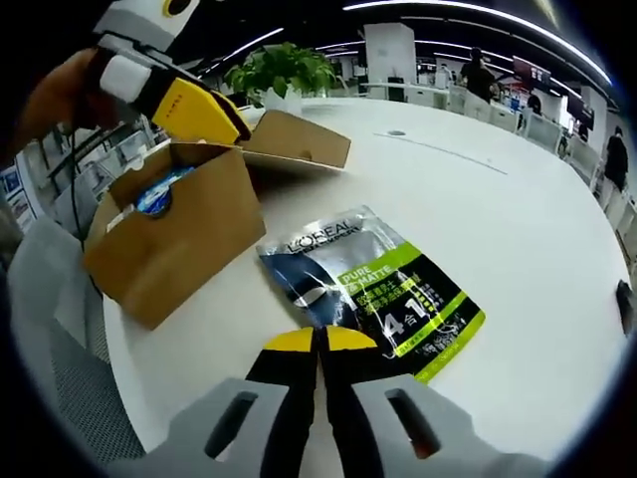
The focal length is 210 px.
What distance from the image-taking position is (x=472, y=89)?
1455 millimetres

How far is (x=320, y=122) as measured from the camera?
52.9 cm

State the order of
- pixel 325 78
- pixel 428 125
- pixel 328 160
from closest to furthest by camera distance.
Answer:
pixel 328 160, pixel 428 125, pixel 325 78

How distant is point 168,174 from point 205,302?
31.0 cm

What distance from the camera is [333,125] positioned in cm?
48.9

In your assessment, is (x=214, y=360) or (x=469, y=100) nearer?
(x=214, y=360)

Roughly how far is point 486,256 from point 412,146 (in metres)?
0.267

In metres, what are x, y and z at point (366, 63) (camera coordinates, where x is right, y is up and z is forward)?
(1.214, 4.441, 3.971)

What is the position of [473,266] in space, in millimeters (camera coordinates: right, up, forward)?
(132, -27, 144)

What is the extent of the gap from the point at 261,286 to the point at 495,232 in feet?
0.779

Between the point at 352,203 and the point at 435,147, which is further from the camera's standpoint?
the point at 435,147

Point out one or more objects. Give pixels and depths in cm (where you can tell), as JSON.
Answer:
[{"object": "flat silver-and-green foil pouch", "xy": [373, 289], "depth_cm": 13.9}, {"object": "open brown cardboard shoe box", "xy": [169, 239], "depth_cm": 12.5}, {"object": "white round worktop", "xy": [518, 199]}]

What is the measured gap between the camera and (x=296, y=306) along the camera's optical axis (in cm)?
13.7

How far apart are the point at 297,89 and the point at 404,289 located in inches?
26.31

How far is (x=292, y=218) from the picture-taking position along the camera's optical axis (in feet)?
0.715

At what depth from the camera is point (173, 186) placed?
115mm

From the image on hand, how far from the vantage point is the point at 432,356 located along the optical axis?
0.099m

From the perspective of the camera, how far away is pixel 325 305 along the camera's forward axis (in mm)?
134
